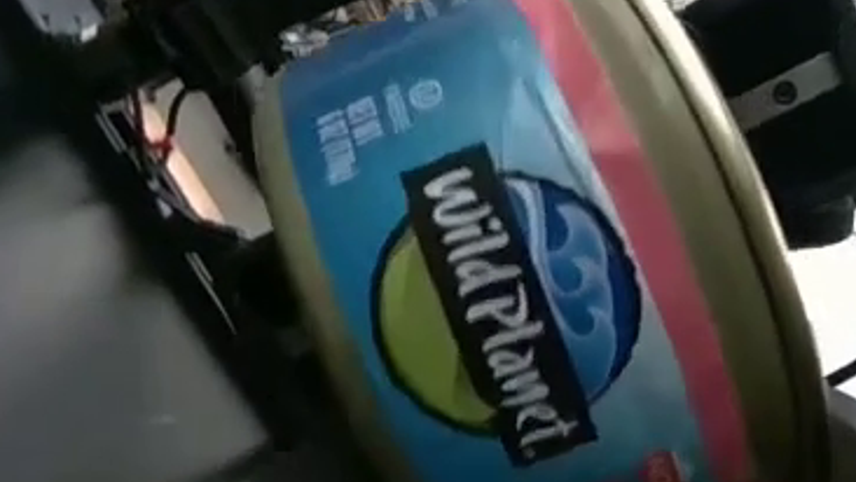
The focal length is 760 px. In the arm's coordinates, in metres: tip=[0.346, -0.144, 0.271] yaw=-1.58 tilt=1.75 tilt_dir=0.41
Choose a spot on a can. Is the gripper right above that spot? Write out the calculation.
Can: pixel (532, 242)
Spot straight below the gripper: left of the image
Error right in the image ≈ -0.024 m (as if seen from straight overhead; perspective puts the point's pixel right of the landing spot)
Error up in the image ≈ -0.026 m
Image right, in the arm's axes = (cos(yaw), sin(yaw)) = (cos(-1.58), sin(-1.58)) = (-0.009, -1.000)
Image up, in the arm's axes = (-sin(yaw), cos(yaw)) = (1.000, -0.009)
Move = error right · image right + error up · image up = -0.024 · (-0.009, -1.000) + (-0.026) · (1.000, -0.009) = (-0.026, 0.024) m
Target = tip + move = (0.346, -0.144) + (-0.026, 0.024) = (0.320, -0.120) m
Length of the move = √((-0.026)² + 0.024²) = 0.035 m
Lined up (within 0.02 m)? 0.035 ≥ 0.02, so no
